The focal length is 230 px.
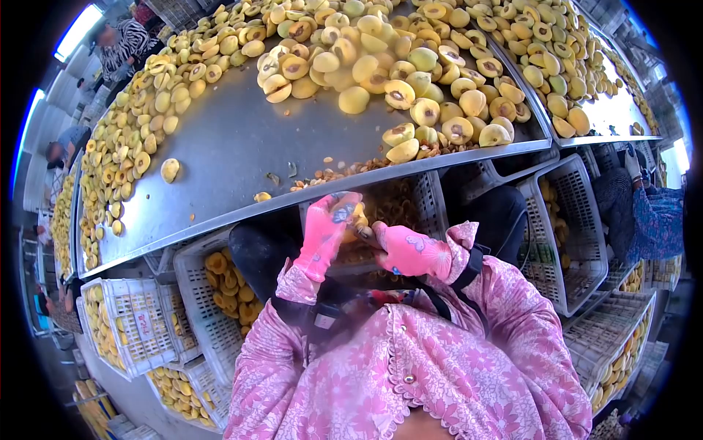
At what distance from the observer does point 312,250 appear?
0.303 m

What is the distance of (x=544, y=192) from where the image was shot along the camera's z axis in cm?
71.4

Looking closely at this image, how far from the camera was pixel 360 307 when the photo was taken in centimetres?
37.5

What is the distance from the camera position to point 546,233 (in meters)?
0.556

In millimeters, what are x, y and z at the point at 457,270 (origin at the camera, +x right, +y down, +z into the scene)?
(131, 63, 268)

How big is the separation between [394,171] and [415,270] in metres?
0.178

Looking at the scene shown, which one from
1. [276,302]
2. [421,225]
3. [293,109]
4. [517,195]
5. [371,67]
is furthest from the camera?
[421,225]

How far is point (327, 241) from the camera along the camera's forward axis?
301 millimetres

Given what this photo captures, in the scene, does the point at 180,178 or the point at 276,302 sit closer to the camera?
the point at 276,302

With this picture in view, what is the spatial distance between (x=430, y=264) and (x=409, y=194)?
0.520 metres

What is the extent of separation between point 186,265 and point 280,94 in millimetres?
681

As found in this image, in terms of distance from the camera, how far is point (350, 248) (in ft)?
2.382

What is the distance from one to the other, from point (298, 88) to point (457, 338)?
590mm

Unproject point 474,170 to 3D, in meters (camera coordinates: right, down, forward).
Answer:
(0.397, -0.174, 0.671)

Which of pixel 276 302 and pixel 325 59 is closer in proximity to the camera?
pixel 276 302

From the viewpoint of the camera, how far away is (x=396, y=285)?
72.0 cm

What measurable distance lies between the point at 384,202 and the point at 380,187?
0.253 feet

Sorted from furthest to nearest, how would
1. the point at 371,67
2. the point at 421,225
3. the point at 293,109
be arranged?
the point at 421,225
the point at 293,109
the point at 371,67

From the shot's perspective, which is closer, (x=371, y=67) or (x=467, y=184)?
(x=371, y=67)

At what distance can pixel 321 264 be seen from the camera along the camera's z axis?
12.06 inches

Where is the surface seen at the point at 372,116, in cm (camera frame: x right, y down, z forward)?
(3.5, -23.2, 45.9)

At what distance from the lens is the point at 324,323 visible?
304mm

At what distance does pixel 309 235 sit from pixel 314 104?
13.42 inches
